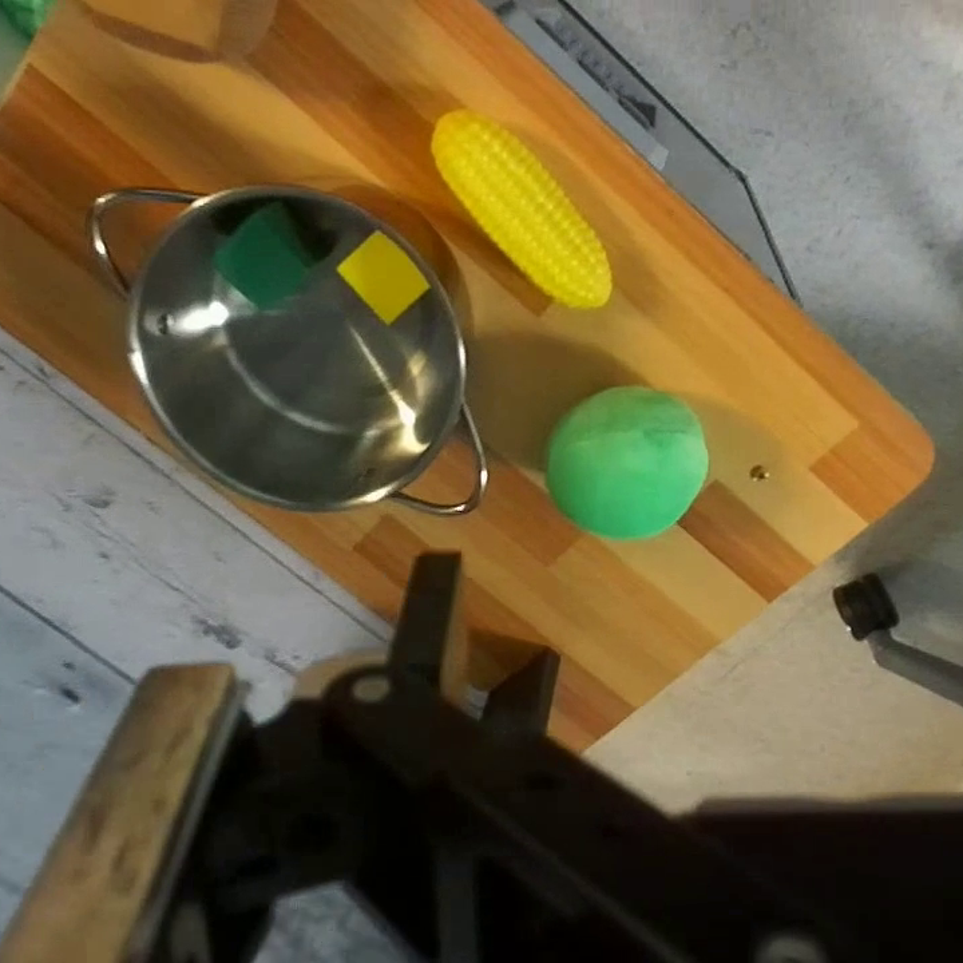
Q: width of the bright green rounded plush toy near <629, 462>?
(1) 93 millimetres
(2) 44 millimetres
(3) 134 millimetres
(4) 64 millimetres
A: 4
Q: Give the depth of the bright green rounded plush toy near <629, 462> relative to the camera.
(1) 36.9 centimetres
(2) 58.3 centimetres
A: 1
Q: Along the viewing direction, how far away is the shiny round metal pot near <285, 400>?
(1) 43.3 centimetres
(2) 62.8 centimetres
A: 1
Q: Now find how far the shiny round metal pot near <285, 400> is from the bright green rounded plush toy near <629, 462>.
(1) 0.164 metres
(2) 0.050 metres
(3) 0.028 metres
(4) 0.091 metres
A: 1
